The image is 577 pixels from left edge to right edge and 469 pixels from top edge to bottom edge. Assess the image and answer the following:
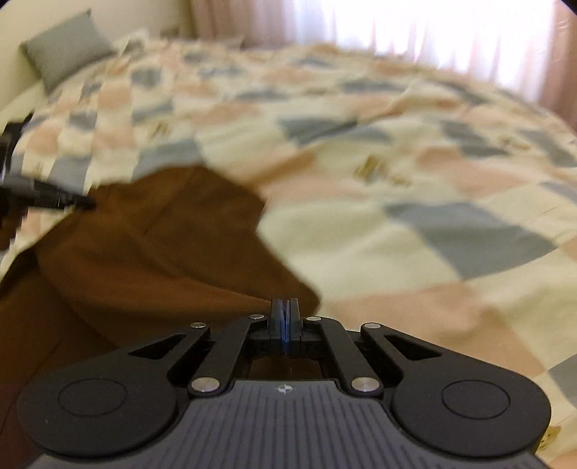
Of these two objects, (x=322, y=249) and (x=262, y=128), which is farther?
(x=262, y=128)

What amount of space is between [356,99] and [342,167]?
23.2 centimetres

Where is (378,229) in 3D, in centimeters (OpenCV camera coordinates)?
(9.3, -1.6, 26.7)

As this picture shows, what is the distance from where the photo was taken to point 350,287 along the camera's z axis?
9.04 inches

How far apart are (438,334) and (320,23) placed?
165.3cm

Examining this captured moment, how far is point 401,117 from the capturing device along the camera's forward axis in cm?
42.0

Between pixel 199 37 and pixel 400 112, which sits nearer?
pixel 400 112

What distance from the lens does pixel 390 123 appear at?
1.282 feet

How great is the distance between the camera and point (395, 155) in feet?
1.163

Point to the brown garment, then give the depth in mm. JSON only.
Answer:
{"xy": [151, 245], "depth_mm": 266}

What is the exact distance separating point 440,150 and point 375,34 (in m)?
1.220

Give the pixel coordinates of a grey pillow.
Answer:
(65, 50)

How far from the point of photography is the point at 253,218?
29.0 centimetres

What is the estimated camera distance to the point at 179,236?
0.275 m

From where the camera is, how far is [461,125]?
0.425m

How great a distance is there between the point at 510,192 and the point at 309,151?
29.1cm

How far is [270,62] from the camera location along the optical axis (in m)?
0.705

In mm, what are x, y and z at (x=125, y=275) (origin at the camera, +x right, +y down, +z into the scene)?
(-172, 32, 246)

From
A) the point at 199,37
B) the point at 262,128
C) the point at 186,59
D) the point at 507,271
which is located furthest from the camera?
the point at 199,37
